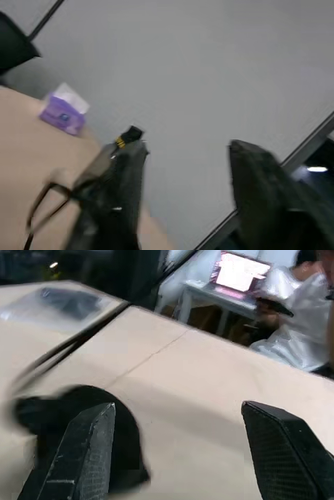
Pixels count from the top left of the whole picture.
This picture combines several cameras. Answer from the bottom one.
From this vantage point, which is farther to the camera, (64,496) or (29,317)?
(29,317)

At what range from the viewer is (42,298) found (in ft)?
2.265

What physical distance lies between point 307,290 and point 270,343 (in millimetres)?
231

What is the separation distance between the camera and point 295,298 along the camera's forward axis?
112.2 centimetres

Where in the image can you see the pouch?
(127,444)

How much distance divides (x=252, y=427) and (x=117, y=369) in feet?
1.277

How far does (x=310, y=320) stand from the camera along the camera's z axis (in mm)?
1045

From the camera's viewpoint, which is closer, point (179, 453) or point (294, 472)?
point (294, 472)

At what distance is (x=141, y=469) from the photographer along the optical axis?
23.6cm

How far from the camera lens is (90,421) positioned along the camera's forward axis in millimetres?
78

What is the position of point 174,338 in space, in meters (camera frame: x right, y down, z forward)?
(0.018, -0.085, 0.684)

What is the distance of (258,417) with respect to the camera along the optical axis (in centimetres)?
9.0

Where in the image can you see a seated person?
[325, 309]

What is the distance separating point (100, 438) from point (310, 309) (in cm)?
113.4

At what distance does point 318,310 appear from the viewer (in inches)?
40.49

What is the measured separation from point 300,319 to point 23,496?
1.162 metres

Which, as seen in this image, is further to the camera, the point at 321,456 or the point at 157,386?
the point at 157,386

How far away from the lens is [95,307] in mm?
709

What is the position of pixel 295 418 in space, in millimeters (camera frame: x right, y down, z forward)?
(35, 12, 80)
